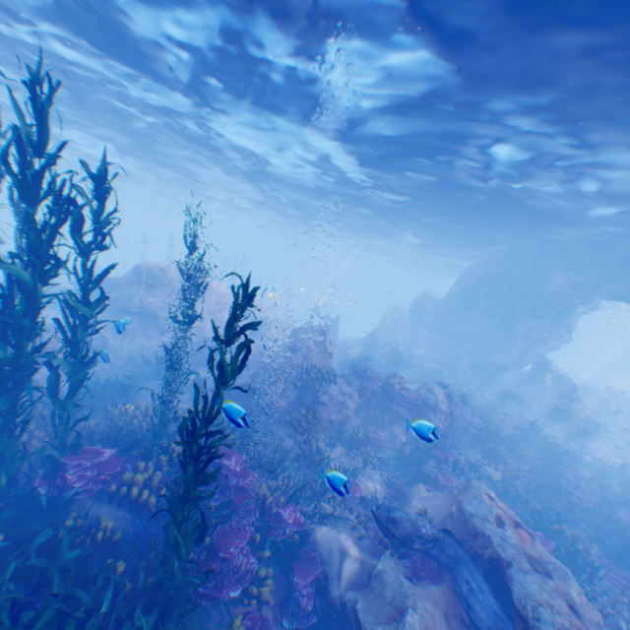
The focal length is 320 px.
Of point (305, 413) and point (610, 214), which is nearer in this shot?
point (305, 413)

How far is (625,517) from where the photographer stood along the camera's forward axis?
39.2ft

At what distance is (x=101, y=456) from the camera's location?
769cm

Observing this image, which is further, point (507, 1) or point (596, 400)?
point (596, 400)

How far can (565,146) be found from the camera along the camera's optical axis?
1040cm

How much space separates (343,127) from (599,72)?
790cm

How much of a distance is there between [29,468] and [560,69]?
1630cm

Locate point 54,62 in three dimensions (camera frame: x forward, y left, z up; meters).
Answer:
(13.20, 10.91, 10.58)

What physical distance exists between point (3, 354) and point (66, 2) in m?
10.8

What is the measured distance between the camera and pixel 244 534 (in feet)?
22.1

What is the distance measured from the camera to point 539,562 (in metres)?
6.77

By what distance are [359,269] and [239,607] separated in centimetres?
7207

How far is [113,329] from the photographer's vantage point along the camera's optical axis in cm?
1756

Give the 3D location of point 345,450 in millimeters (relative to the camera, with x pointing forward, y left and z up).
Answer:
(11992, -1143, -5153)

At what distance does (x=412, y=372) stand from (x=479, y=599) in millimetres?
17159

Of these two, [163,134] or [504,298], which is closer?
[163,134]

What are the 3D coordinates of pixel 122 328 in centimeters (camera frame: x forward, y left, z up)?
(703, 430, -30)

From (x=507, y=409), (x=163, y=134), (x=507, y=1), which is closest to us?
(x=507, y=1)

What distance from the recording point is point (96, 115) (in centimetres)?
1803

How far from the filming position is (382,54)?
8461 millimetres

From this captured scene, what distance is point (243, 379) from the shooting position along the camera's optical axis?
1305 centimetres

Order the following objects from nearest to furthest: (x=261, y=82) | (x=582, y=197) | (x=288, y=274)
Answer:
(x=261, y=82) → (x=582, y=197) → (x=288, y=274)

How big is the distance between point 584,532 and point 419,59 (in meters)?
16.4
